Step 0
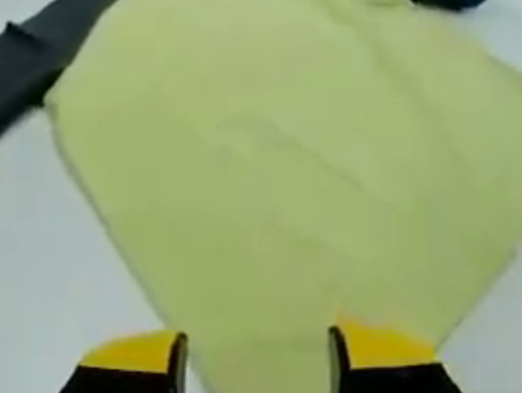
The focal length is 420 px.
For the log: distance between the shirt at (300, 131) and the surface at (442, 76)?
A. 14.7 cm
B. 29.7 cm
A.
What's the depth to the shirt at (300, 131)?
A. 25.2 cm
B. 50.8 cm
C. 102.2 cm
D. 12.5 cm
A.
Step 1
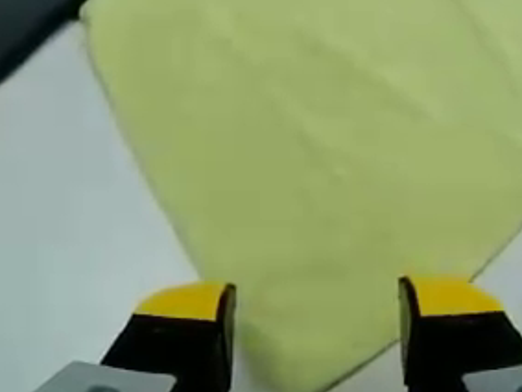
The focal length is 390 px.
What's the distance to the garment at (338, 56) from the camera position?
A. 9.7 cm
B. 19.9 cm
B.
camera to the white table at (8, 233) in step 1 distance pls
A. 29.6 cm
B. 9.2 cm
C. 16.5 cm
C.
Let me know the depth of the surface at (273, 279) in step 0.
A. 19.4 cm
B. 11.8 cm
A.
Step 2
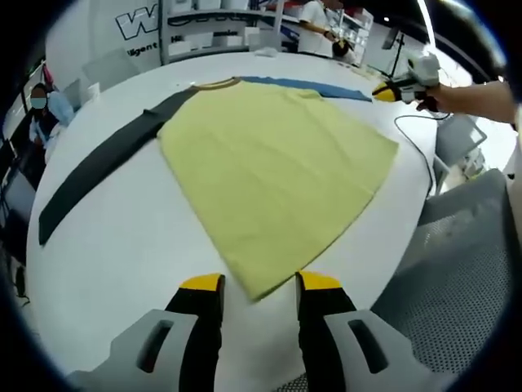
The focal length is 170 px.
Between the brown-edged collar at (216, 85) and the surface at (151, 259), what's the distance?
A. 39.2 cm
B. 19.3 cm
A.
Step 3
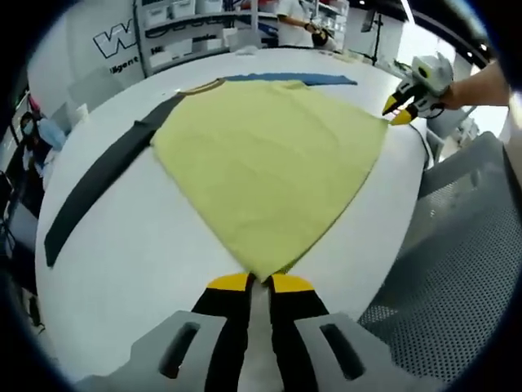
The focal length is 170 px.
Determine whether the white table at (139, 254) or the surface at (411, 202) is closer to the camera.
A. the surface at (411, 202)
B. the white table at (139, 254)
B.
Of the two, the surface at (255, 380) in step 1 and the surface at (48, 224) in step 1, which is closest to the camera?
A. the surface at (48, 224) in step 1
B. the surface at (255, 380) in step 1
B.
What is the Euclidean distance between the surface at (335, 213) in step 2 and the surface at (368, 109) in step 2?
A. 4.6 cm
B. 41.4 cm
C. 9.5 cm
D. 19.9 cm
B.
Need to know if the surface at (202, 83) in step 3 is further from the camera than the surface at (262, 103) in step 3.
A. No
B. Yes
B.
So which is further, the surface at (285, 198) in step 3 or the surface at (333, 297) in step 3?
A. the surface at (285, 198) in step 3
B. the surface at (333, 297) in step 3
A.
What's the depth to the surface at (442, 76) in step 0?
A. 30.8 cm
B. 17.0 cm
A.
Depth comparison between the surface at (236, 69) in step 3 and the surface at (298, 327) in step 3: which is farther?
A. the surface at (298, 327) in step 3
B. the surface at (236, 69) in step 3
B.
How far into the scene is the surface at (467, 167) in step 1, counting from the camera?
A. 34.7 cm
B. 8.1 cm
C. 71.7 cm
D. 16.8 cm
D.
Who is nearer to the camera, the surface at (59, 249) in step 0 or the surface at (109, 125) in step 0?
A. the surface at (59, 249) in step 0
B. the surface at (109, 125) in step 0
A.
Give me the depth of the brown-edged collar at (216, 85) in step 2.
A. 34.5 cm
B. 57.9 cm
A.
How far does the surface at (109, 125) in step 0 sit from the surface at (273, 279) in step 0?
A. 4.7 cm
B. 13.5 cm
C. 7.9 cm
B.
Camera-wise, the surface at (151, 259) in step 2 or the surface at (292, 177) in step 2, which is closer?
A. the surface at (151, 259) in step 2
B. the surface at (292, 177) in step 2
A.
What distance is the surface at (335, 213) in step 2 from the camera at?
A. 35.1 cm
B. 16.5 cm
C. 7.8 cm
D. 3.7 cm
B.
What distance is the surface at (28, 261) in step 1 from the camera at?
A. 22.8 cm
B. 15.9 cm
B.
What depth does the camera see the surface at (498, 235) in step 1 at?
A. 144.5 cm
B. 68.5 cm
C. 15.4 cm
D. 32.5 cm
C.
